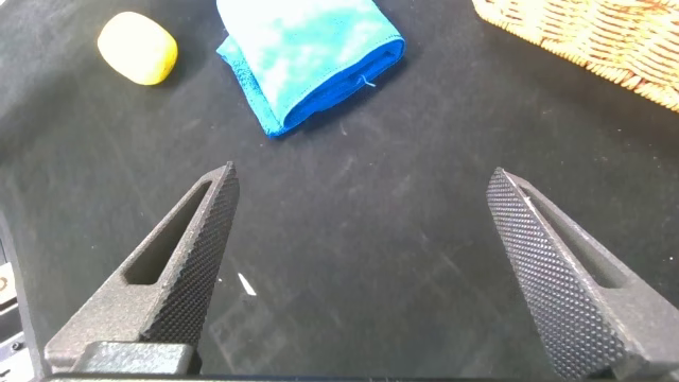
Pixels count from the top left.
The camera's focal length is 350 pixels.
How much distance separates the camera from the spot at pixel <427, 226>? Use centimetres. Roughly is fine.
22cm.

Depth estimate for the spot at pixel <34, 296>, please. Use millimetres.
331mm.

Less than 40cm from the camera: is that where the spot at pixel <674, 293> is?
Yes.

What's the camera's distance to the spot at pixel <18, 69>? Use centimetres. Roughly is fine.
48cm.

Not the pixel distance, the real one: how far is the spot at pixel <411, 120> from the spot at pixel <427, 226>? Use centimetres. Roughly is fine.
8cm.

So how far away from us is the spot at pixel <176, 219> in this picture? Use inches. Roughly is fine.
4in.

